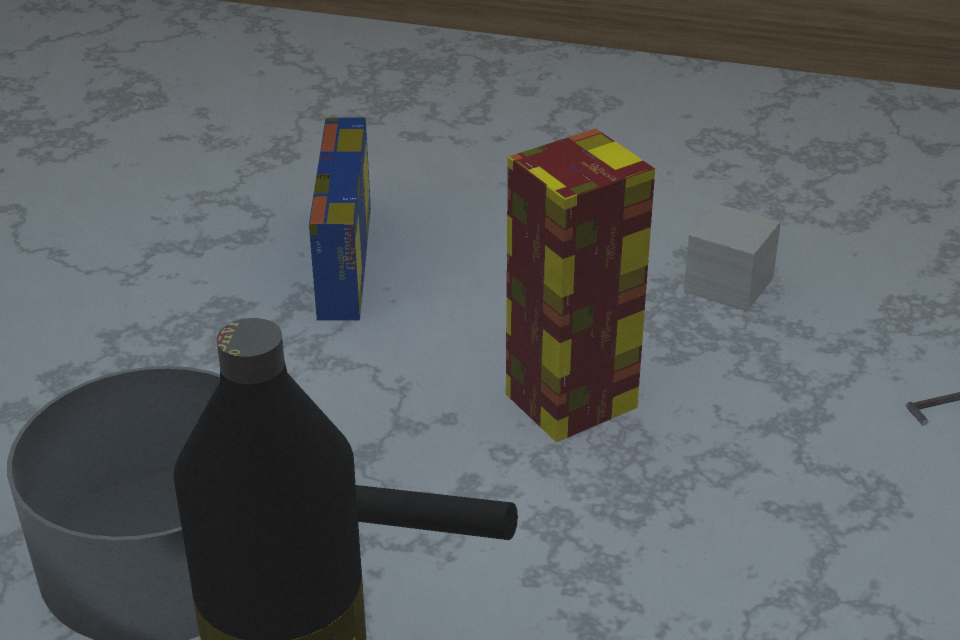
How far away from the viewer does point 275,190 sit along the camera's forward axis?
1.401 metres

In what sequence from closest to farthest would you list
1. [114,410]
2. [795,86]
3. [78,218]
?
[114,410], [78,218], [795,86]

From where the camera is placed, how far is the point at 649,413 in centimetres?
113.2

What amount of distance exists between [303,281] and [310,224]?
11.2 cm

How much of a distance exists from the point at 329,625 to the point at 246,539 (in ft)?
0.259

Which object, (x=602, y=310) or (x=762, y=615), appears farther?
(x=602, y=310)

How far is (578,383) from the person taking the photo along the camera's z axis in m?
1.083

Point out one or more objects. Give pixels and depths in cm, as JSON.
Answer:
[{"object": "box", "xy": [576, 280], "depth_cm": 102.7}, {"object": "pot", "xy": [128, 489], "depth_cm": 105.8}]

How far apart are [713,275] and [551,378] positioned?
0.228 metres

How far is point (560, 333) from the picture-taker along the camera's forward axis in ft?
3.429

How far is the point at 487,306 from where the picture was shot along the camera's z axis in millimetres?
1246

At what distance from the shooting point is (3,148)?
57.79 inches

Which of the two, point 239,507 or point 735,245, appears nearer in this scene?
point 239,507

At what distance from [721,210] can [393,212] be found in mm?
303

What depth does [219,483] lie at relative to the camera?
0.698m

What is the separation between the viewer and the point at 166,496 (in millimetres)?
1052

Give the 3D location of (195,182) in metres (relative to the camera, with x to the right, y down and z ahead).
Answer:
(-0.269, -0.130, 1.413)

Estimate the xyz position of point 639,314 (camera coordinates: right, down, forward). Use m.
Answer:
(0.115, -0.004, 1.082)
